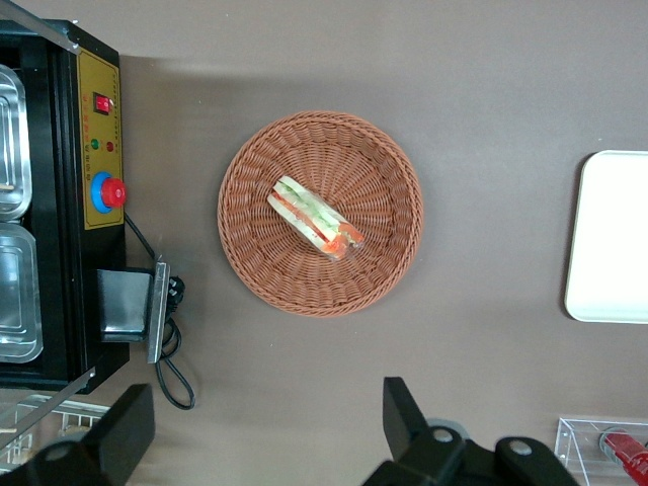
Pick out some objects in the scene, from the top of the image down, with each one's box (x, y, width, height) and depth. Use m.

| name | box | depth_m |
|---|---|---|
| black machine | [0, 20, 129, 373] | 0.498 |
| clear plastic container | [0, 65, 32, 156] | 0.498 |
| round wicker basket | [218, 111, 205, 206] | 0.588 |
| white tray | [565, 151, 83, 173] | 0.616 |
| wrapped sandwich | [267, 176, 97, 84] | 0.516 |
| clear plastic container | [0, 223, 43, 140] | 0.534 |
| clear acrylic box | [0, 394, 109, 80] | 0.665 |
| clear acrylic box | [555, 417, 93, 69] | 0.658 |

